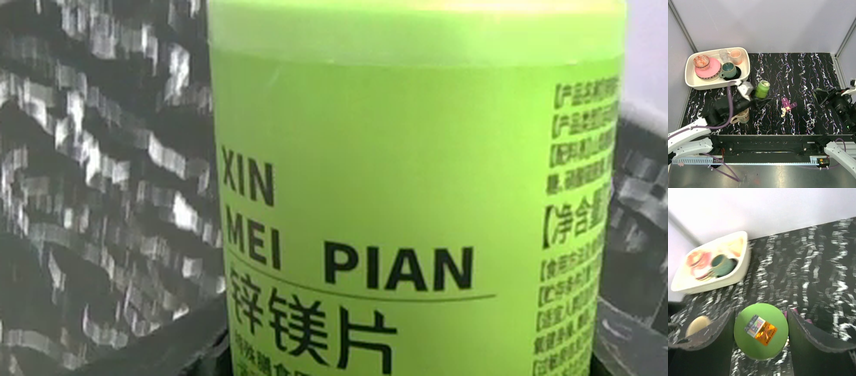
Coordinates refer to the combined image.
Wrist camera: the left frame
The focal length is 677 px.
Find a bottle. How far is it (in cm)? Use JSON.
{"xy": [418, 194], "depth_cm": 6.6}
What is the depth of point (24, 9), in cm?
68.5
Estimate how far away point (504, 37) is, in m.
0.063
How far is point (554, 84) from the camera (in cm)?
6.7
